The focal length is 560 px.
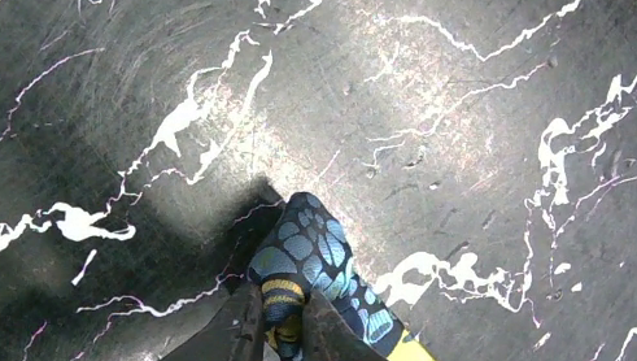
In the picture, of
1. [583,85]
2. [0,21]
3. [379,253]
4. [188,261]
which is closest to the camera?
[0,21]

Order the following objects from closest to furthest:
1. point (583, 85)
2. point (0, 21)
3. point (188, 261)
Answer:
point (0, 21) → point (188, 261) → point (583, 85)

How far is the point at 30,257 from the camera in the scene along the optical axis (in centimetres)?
14.6

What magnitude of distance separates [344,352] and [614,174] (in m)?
0.16

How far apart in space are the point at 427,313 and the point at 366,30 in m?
0.10

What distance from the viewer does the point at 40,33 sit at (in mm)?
142

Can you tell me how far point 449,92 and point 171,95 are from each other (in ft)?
0.29

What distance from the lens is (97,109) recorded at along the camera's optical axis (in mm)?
148

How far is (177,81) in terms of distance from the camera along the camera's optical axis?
0.509ft

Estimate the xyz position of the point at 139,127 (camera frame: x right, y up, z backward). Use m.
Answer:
(-0.049, 0.014, -0.153)

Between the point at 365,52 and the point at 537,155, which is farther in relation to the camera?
the point at 537,155

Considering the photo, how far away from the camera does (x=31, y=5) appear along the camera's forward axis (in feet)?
0.46

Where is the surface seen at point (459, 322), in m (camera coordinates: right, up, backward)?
(0.050, -0.051, -0.199)

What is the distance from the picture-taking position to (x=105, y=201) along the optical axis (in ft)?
0.50

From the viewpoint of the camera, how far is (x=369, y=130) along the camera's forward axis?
0.582ft

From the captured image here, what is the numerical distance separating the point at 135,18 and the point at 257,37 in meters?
0.03

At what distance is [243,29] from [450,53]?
67 millimetres

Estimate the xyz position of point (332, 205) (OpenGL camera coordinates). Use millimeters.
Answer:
(4, -8, -176)

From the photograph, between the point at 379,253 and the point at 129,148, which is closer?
the point at 129,148

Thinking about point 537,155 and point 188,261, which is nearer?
point 188,261

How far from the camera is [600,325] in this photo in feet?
0.73

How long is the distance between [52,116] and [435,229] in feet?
0.40

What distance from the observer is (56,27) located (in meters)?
0.14
